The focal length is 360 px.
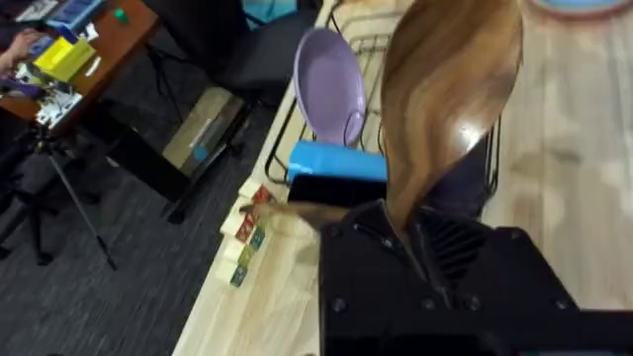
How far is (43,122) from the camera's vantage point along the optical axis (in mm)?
1226

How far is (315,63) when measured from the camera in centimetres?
55.2

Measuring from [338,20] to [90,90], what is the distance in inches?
37.28

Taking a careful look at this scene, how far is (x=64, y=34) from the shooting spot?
1.423 metres

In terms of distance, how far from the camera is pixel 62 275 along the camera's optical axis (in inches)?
74.60

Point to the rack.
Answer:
(490, 159)

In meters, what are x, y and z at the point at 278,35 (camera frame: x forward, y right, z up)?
(1.566, -0.153, 0.637)

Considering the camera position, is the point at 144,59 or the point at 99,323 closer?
the point at 99,323

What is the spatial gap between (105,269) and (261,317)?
5.418 ft

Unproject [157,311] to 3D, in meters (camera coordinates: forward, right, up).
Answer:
(1.578, -0.683, -0.571)

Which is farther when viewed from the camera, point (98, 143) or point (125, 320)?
point (125, 320)

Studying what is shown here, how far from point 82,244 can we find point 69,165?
70.2 cm

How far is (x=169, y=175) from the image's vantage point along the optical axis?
5.512 ft

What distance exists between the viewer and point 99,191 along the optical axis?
215.9 centimetres

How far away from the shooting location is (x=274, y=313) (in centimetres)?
49.9

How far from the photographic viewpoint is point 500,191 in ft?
1.586

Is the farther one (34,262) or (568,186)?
(34,262)

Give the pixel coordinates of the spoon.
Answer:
[450,99]

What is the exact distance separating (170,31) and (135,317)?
1226mm
